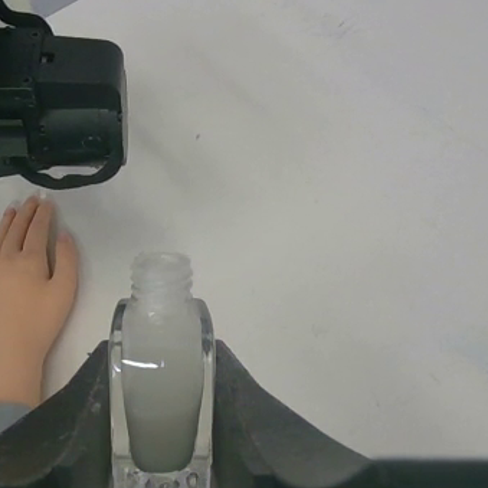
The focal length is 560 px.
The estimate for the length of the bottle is 4.3 centimetres.
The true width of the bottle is 1.6 centimetres.
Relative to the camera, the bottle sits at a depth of 10.8 centimetres.
